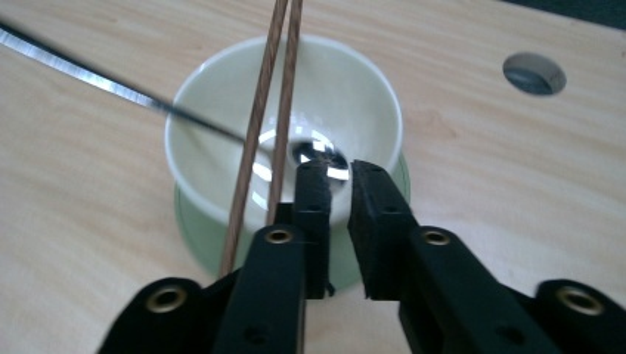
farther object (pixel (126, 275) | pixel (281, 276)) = pixel (126, 275)
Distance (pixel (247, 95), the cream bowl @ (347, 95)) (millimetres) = 64
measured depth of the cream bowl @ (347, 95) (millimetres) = 200
